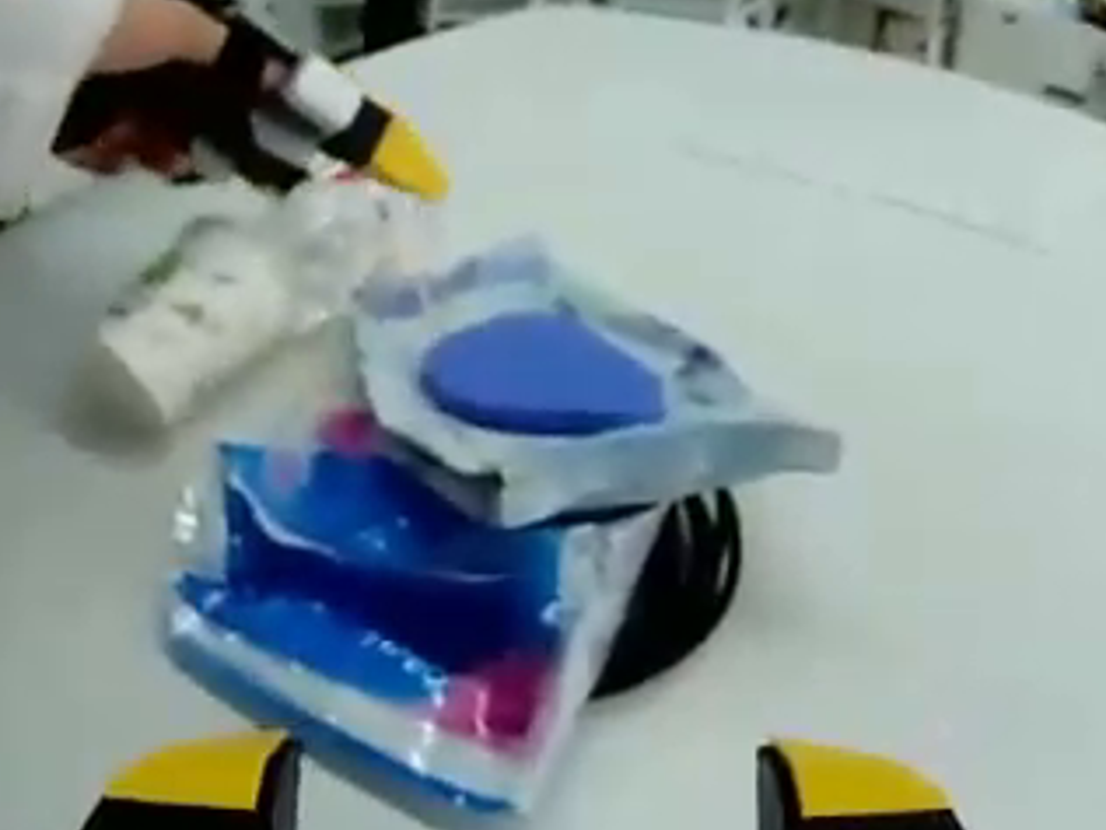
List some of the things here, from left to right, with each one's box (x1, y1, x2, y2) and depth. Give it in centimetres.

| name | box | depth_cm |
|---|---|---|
| blue plastic package | [168, 445, 654, 812] | 20.1 |
| blue plastic package | [354, 242, 840, 525] | 18.7 |

